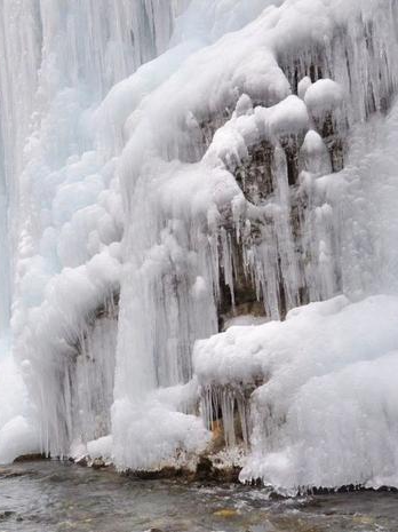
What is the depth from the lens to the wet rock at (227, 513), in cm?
493.9
